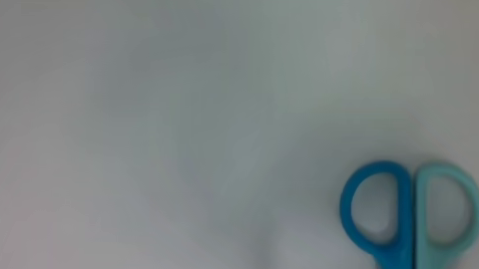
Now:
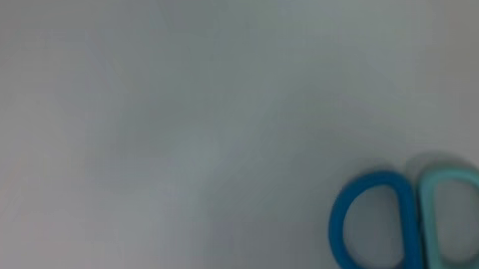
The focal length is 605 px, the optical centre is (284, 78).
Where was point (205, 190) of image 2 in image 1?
[211, 187]
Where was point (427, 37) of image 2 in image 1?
[383, 60]
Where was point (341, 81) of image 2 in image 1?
[316, 97]
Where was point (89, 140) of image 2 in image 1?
[117, 150]
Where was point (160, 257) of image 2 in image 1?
[177, 243]
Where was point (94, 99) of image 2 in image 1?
[121, 118]
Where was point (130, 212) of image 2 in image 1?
[152, 207]
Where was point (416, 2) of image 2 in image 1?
[373, 32]
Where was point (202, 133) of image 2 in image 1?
[207, 142]
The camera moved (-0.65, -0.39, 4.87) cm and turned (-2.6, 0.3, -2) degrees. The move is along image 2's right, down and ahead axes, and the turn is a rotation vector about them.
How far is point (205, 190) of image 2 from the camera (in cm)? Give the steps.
Same point in image 1: (211, 187)
Lens distortion: small
Corrected for the turn = (211, 187) rotated by (2.6, -0.3, 2) degrees = (205, 156)
Disparity in y = 156 - 190 = -34 px
Pixels from centre = 156 - 78 = 78 px
Depth = (focal length × move down - pixels from centre × move ahead) / disparity = (605 × (-0.39) - 78 × 4.87) / (-34) = (-235.95 - 379.86) / (-34) = -615.81 / (-34) = 18.1 cm
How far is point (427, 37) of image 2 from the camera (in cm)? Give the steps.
Same point in image 1: (383, 60)
Lens distortion: small
Corrected for the turn = (383, 60) rotated by (2.6, -0.3, 2) degrees = (381, 36)
Disparity in x = 381 - 427 = -46 px
Pixels from centre = 381 - 284 = 97 px
Depth = (focal length × move right - pixels from centre × move ahead) / disparity = (605 × (-0.65) - 97 × 4.87) / (-46) = (-393.25 - 472.39) / (-46) = -865.64 / (-46) = 18.8 cm
